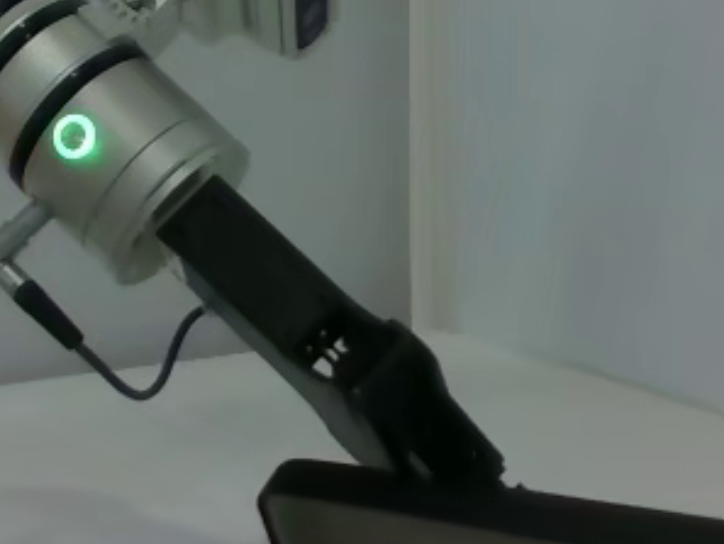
Looking through the camera, the spot at (571, 374) is about 89.5 centimeters away.
The distance separating the spot at (57, 376) and the spot at (352, 284) is roughly 21.9 centimeters.
Relative to the camera, the spot at (352, 284) sits at a depth of 100.6 centimeters.
Of the spot at (20, 25) and the spot at (57, 376), the one with the larger depth is the spot at (57, 376).
A straight line from the spot at (32, 476) to the spot at (20, 25) would be 30.7 centimeters long.
